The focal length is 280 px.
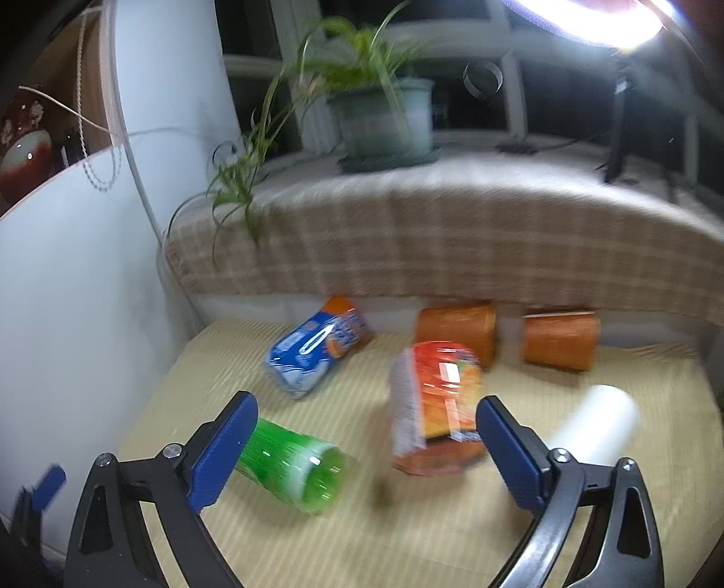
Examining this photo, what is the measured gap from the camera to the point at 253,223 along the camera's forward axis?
12.42 inches

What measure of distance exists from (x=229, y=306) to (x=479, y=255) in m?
0.406

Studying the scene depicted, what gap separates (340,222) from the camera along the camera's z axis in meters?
0.290

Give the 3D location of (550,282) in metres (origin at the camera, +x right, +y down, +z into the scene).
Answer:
(0.199, -0.033, 0.254)

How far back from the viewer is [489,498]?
0.602 feet

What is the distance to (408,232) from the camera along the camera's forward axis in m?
0.274

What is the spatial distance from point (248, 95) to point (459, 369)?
0.855 meters

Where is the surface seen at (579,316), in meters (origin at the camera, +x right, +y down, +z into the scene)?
(0.231, 0.004, 0.238)

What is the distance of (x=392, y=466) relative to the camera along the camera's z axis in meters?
0.229

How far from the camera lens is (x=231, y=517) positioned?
7.72 inches

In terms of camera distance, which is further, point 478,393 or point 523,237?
point 523,237

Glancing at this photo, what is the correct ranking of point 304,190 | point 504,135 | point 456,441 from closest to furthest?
1. point 456,441
2. point 304,190
3. point 504,135

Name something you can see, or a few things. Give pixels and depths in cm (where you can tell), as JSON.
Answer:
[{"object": "white cup", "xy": [597, 425]}, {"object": "orange-red cup", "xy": [436, 407], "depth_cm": 18.6}, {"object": "blue-and-orange cup", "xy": [316, 346], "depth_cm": 30.2}]

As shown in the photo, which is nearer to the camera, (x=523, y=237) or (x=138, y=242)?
(x=523, y=237)

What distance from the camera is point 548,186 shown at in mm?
204

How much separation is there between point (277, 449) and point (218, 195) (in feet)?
0.906

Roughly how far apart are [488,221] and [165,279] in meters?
0.526

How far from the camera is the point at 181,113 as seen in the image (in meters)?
0.361
